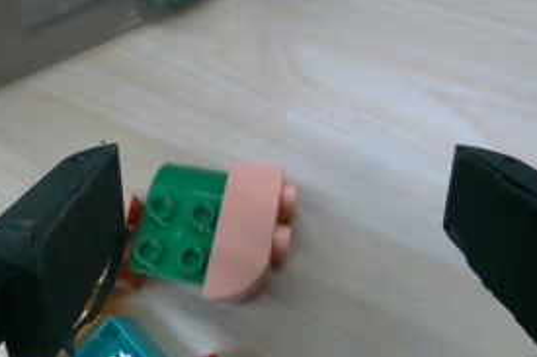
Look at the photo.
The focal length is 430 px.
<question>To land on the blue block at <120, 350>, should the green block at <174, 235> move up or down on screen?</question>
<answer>down</answer>
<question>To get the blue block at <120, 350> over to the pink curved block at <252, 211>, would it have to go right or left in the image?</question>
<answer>right</answer>
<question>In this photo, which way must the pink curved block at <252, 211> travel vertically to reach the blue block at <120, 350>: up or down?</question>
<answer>down</answer>
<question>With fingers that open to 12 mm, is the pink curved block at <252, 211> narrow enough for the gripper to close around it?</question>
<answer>no</answer>
